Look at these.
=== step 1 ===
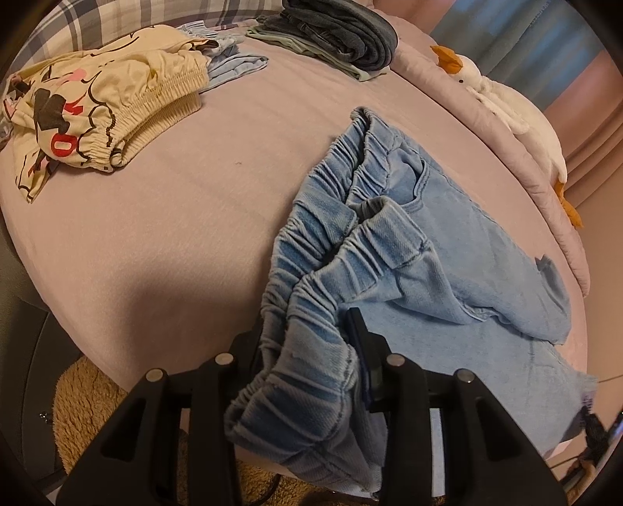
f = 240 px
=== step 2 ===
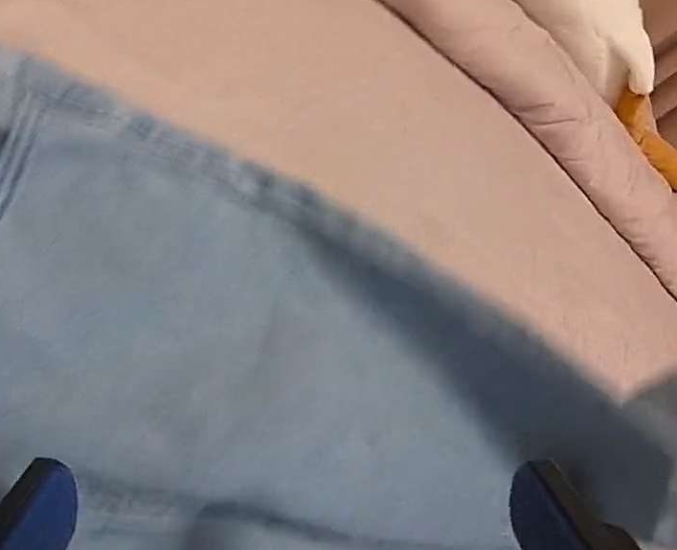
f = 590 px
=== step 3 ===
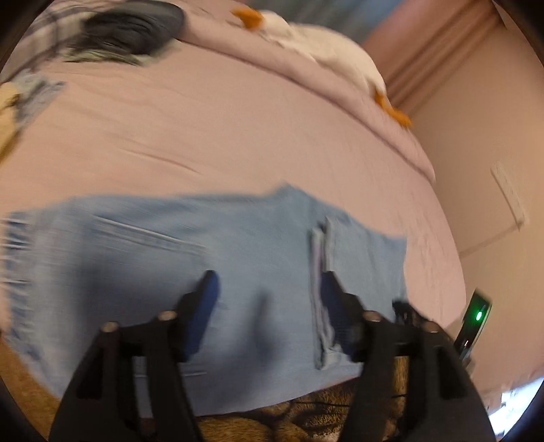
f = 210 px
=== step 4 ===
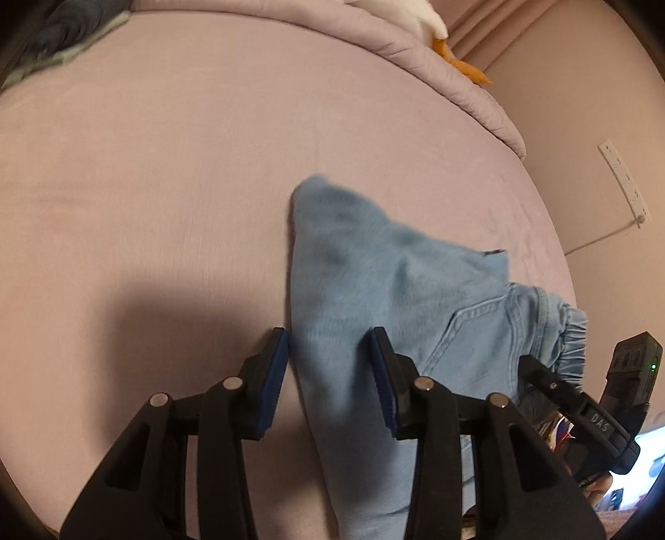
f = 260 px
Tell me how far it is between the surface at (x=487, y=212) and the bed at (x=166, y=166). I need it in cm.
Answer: 35.0 cm
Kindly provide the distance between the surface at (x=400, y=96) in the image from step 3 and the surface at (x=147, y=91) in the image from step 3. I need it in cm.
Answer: 174.5 cm
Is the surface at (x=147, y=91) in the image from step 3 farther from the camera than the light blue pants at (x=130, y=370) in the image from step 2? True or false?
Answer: true
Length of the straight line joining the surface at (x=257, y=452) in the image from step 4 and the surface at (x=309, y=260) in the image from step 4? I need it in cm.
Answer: 9.7 cm
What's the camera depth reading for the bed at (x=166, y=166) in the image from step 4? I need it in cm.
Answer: 11.7 cm
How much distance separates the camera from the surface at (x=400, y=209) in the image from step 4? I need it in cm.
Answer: 19.5 cm
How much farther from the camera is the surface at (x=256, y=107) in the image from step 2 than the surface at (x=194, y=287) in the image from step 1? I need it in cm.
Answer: 21.4 cm
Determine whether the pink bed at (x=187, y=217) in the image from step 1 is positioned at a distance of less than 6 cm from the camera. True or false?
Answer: false
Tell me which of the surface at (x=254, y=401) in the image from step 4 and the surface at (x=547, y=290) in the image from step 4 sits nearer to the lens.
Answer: the surface at (x=254, y=401) in the image from step 4
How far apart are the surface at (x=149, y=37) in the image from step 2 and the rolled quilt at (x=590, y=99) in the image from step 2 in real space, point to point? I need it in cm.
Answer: 61.3 cm
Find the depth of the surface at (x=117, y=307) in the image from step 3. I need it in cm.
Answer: 11.3 cm
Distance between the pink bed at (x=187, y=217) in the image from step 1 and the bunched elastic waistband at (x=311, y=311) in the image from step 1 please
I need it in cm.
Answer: 9.0 cm
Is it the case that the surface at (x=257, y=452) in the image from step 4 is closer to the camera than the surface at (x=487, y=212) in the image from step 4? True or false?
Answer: true
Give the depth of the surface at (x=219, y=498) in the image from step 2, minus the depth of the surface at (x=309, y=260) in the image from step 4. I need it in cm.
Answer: 5.1 cm
